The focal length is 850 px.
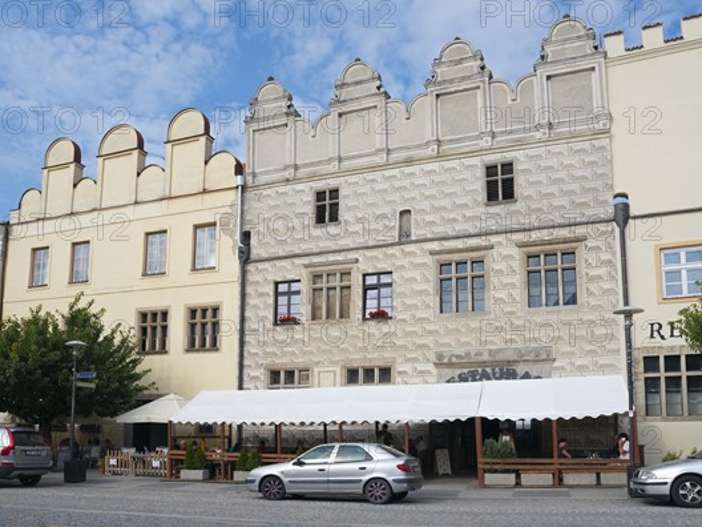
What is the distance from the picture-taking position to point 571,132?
2435 cm

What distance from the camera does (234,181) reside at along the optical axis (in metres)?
29.4

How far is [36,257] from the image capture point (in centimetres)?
3368

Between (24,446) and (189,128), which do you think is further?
(189,128)

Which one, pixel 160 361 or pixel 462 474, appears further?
pixel 160 361

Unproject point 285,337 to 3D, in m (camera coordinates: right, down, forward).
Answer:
(-2.13, 2.39, 27.48)

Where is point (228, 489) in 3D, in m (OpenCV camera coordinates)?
(-3.21, 5.87, 22.08)

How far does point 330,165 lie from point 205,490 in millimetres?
11285

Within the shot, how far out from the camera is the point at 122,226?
31606mm

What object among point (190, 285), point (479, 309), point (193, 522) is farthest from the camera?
point (190, 285)

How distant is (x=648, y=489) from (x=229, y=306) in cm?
1614

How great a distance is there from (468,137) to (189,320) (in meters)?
11.5

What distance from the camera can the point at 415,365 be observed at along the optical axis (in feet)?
82.4

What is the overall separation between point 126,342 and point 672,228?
57.7 ft

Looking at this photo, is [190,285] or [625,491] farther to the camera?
[190,285]

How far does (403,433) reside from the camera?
25.2 meters

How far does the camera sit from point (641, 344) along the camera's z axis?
895 inches

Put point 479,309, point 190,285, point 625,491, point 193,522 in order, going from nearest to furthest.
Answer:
point 193,522 → point 625,491 → point 479,309 → point 190,285

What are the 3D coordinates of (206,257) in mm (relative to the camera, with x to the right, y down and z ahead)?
(-5052, -210, 29664)

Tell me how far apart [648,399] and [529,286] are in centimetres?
439

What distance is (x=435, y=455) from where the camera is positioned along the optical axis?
81.5ft

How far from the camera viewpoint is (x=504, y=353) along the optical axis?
939 inches

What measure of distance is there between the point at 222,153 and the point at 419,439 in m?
12.3
